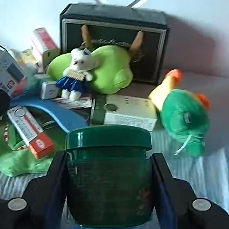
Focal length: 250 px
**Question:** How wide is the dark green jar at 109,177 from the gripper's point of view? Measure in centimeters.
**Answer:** That'd be about 3.5 centimeters.

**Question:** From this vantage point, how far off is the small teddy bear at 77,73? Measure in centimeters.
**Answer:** 52.7 centimeters, roughly.

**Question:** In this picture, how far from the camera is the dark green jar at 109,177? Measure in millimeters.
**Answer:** Roughly 91 millimeters from the viewpoint.

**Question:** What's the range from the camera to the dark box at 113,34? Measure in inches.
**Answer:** 23.8 inches, roughly.

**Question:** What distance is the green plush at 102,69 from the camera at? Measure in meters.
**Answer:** Its depth is about 0.535 meters.

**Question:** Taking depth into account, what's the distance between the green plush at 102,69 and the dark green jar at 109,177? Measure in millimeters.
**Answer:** About 452 millimeters.

